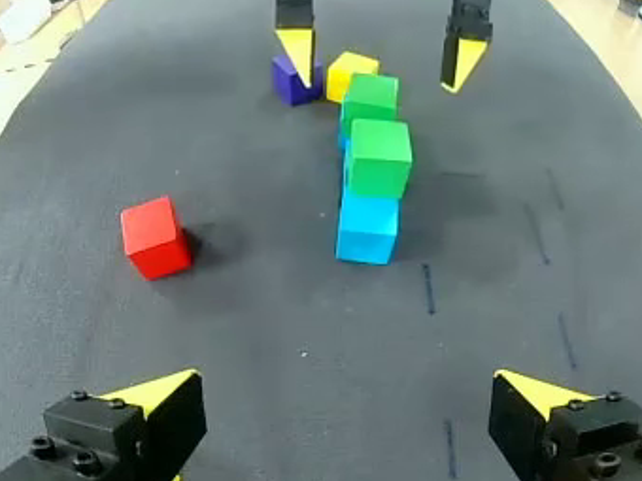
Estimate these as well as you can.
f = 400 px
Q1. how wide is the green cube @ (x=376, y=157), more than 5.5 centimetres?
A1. No

